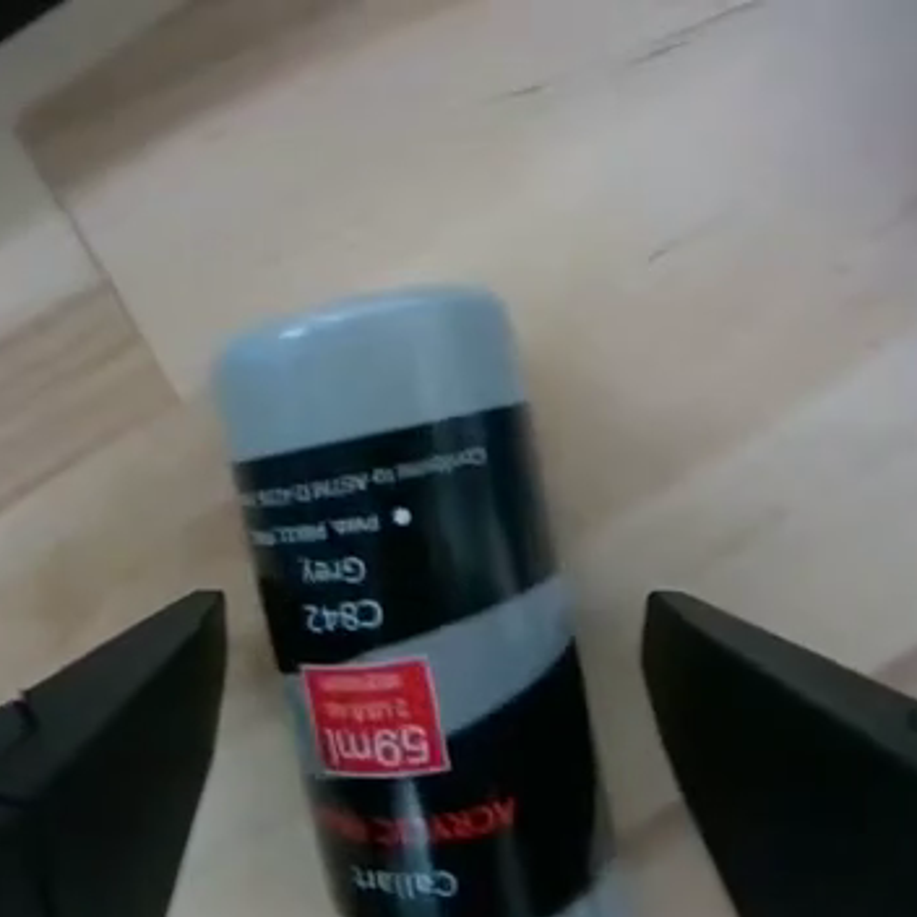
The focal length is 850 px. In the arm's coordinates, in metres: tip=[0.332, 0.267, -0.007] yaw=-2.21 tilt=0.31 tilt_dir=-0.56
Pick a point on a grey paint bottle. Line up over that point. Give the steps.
Grey paint bottle: pixel (410, 613)
Going straight down, the gripper lands at: (442, 624)
Gap right in the picture: about -0.005 m
Gap up in the picture: about 0.008 m
Picture right, in the arm's axes = (cos(yaw), sin(yaw)) = (cos(-2.21), sin(-2.21)) = (-0.597, -0.803)
Picture up, in the arm's axes = (-sin(yaw), cos(yaw)) = (0.803, -0.597)
Move = gap right * picture right + gap up * picture up = -0.005 * (-0.597, -0.803) + 0.008 * (0.803, -0.597) = (0.009, -0.001) m
Goal = tip + move = (0.332, 0.267) + (0.009, -0.001) = (0.341, 0.266) m
Length of the move = sqrt(0.009^2 + (-0.001)^2) = 0.009 m
Lined up to begin with (within 0.02 m)? 0.009 < 0.02, so yes
